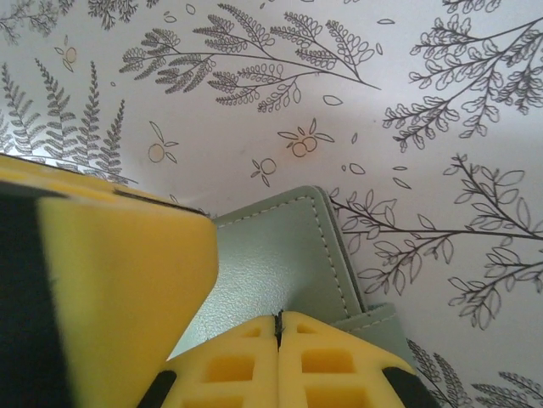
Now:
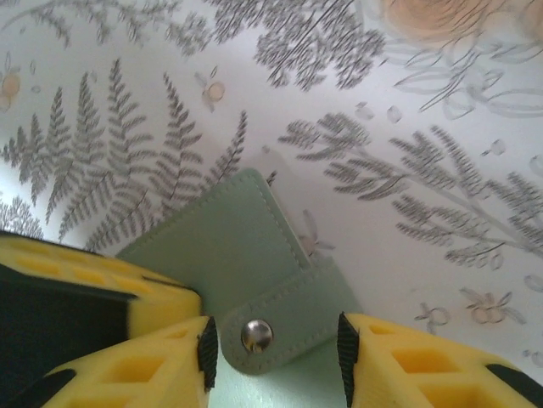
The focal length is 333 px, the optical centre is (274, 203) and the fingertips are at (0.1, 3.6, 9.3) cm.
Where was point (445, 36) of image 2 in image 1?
out of view
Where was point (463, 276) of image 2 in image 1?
[276, 119]
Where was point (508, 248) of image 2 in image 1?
[302, 79]
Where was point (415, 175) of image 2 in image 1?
[218, 50]
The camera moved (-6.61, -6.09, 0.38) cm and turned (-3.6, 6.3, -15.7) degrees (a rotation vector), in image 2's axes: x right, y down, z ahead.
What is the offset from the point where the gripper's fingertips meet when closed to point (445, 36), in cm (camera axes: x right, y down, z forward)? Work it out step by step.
Same point in image 1: out of view, so can't triangulate
Estimated depth ≈ 11.2 cm
Right of the camera ≈ 5.9 cm
Down from the camera ≈ -5.7 cm
Offset = (right, down, depth) − fingertips = (5.9, -5.7, 11.2) − (0.1, 3.6, 9.3) = (5.8, -9.3, 1.9) cm
Between the fingers? no
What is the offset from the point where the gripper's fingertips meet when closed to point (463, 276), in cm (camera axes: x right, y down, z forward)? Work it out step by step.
Same point in image 1: (276, 119)
Lens distortion: small
With the camera's turn undone = (276, 119) rotated by (3.6, -6.3, 15.7) degrees = (265, 95)
Parallax in x = 265 − 463 = -198 px
Pixels from centre = 265 − 274 = -9 px
Depth = (focal length × move right − pixels from centre × move ahead) ÷ parallax = (333 × (-6.61) − (-9) × 0.38) ÷ (-198) = (-2201.13 − (-3.42)) ÷ (-198) = -2197.71 ÷ (-198) = 11.1 cm
Right of the camera = (x − centre x) × depth ÷ focal length = (463 − 274) × 11.1 ÷ 333 = 6.3 cm
Down from the camera = (y − centre y) × depth ÷ focal length = (276 − 203) × 11.1 ÷ 333 = 2.4 cm
Offset = (right, down, depth) − fingertips = (6.3, 2.4, 11.1) − (0.1, 3.6, 9.3) = (6.2, -1.2, 1.8) cm
Between the fingers? no
